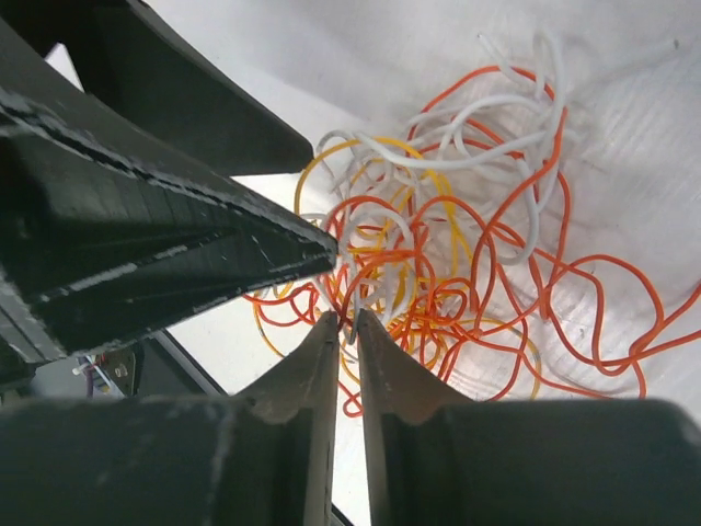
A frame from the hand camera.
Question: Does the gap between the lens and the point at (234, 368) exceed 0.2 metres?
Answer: yes

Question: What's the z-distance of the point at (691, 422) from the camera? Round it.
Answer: 3 centimetres

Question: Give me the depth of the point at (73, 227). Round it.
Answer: 10 centimetres

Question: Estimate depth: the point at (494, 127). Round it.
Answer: 17 centimetres

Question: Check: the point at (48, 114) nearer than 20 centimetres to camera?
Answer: yes

